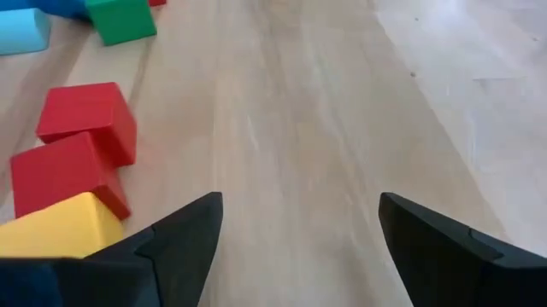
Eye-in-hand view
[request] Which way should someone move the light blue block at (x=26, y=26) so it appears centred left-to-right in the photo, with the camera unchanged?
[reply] Right
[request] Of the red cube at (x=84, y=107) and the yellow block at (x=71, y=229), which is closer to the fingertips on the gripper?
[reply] The yellow block
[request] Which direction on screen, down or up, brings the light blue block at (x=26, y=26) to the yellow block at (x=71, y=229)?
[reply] Down
